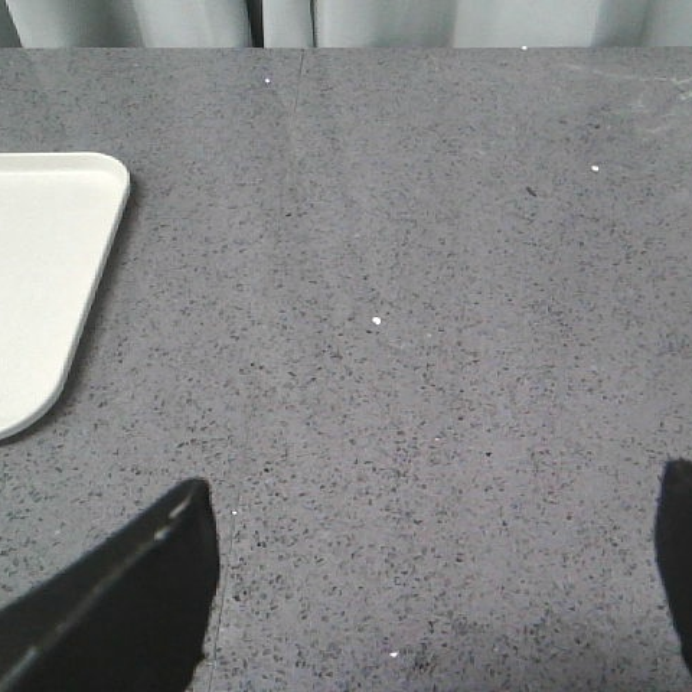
Please estimate how far the plate located at x=32, y=276 lies ahead of the gripper tips along its pointing axis. Roughly is fine.
Answer:
30 cm
